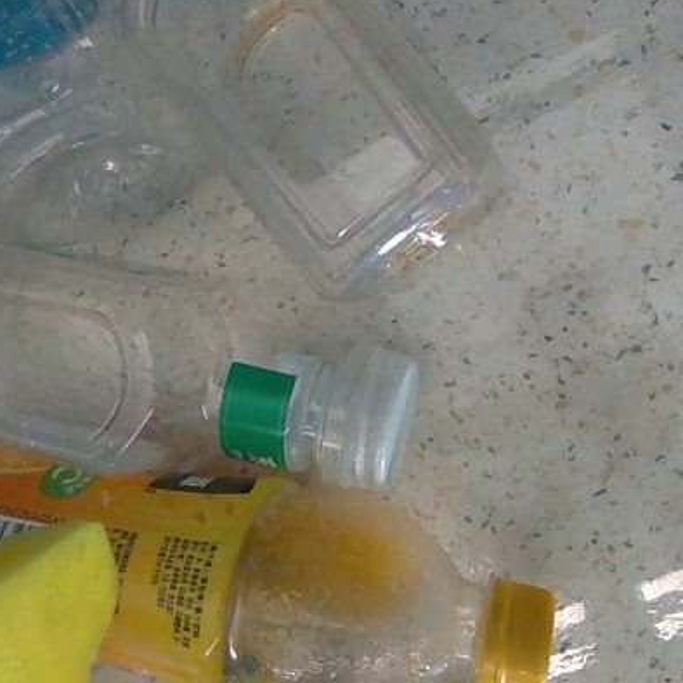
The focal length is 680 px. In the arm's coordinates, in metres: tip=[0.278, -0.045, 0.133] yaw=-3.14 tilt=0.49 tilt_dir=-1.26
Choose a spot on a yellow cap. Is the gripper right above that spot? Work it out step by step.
Yellow cap: at (515, 642)
Where the gripper would land: (506, 413)
Offset right in the image ~ 0.005 m
Offset up in the image ~ -0.053 m
Image right, in the arm's axes = (cos(yaw), sin(yaw)) = (cos(-3.14), sin(-3.14)) = (-1.000, -0.002)
Image up, in the arm's axes = (-sin(yaw), cos(yaw)) = (0.002, -1.000)
Move = offset right * image right + offset up * image up = 0.005 * (-1.000, -0.002) + (-0.053) * (0.002, -1.000) = (-0.005, 0.053) m
Target = tip + move = (0.278, -0.045) + (-0.005, 0.053) = (0.273, 0.008) m
Length of the move = sqrt((-0.005)**2 + 0.053**2) = 0.053 m
Lined up (within 0.02 m)? 0.053 >= 0.02, so no
